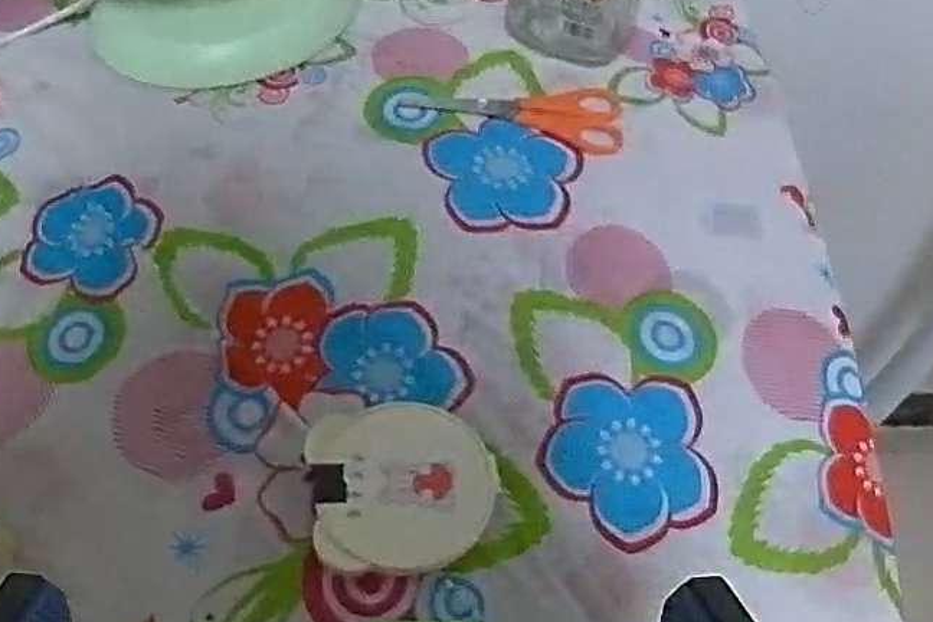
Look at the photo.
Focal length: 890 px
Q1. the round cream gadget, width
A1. 6cm

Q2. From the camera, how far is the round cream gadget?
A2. 35cm

